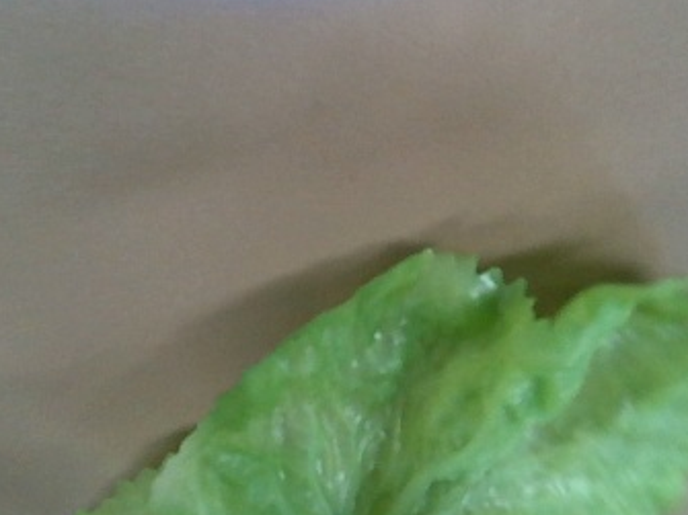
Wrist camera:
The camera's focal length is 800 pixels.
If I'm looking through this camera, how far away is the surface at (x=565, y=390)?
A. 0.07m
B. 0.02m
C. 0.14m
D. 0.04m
C
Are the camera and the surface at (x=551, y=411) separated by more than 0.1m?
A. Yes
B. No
A
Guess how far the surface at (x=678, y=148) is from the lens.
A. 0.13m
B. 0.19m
A
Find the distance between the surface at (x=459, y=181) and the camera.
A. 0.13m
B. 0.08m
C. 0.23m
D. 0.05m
A
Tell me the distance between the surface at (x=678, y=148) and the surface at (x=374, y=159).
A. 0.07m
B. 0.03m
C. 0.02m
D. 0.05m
D
